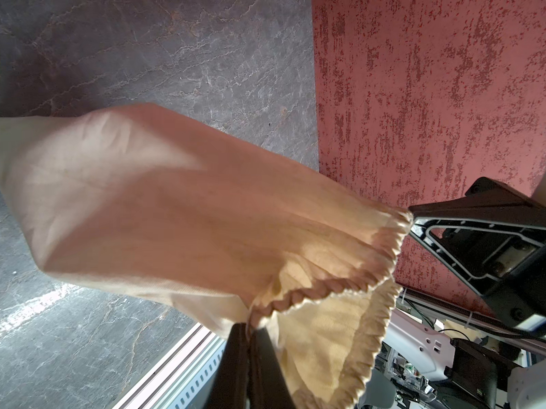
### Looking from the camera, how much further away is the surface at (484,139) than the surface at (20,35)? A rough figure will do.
33 centimetres

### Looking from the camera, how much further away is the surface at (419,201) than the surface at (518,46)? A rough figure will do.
20 centimetres

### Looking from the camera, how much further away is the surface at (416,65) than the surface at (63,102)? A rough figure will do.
31 centimetres

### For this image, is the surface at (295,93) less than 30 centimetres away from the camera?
No

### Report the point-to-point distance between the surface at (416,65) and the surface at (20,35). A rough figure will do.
62 centimetres

